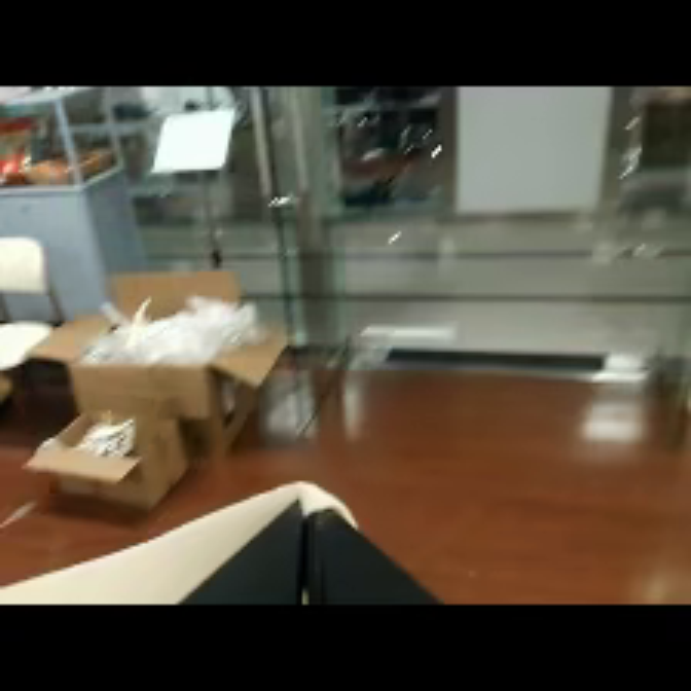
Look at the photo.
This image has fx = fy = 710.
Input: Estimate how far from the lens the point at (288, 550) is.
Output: 0.160 m
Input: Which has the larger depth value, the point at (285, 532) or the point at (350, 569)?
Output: the point at (285, 532)
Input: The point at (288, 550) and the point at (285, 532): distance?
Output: 0.012 m
